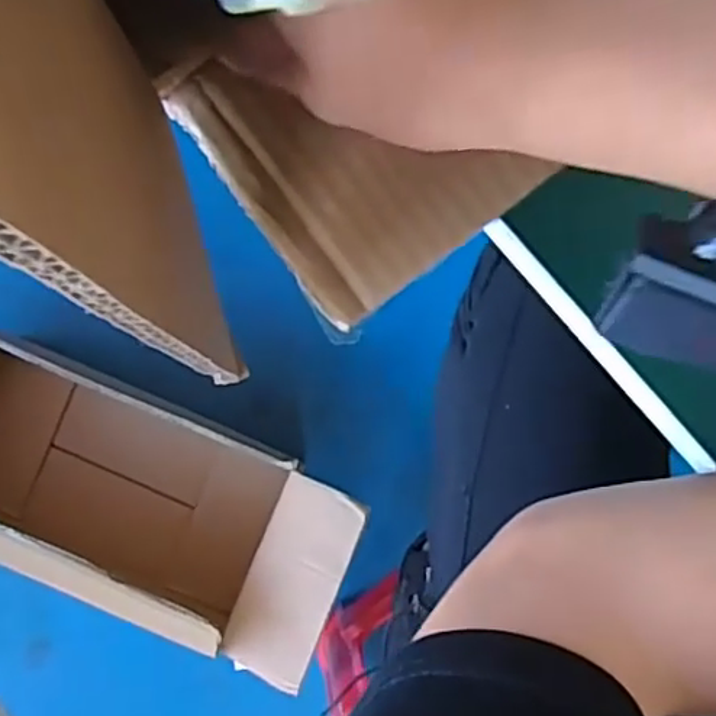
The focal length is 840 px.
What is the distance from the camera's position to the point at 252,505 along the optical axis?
102.5 centimetres

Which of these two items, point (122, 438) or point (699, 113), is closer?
point (699, 113)

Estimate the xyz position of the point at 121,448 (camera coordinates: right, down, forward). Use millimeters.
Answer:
(-296, 113, 1016)

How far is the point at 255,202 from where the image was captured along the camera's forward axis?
0.292 metres

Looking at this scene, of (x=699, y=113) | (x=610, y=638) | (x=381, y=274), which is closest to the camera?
(x=699, y=113)

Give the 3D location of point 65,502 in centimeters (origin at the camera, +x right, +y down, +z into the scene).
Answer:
(-36.4, 17.9, 100.2)

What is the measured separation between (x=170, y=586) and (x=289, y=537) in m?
0.276

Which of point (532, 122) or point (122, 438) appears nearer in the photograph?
point (532, 122)

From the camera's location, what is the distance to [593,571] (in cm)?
23.5

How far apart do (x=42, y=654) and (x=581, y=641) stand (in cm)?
92.0

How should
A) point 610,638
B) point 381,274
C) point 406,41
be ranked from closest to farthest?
point 406,41, point 610,638, point 381,274

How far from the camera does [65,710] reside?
3.152 ft

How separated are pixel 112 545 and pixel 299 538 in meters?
0.320

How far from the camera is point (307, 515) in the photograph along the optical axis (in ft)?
2.731

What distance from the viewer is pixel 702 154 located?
0.566 feet

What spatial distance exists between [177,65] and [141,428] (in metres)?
0.771

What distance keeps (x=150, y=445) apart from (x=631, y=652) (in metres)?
0.864

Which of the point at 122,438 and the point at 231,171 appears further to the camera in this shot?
the point at 122,438

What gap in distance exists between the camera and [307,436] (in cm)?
99.7

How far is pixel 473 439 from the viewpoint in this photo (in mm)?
541

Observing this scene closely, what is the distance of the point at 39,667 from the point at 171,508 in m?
0.254

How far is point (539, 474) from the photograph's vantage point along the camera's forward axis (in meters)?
0.509

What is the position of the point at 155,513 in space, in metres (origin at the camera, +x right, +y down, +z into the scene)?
(-0.256, 0.197, 1.025)
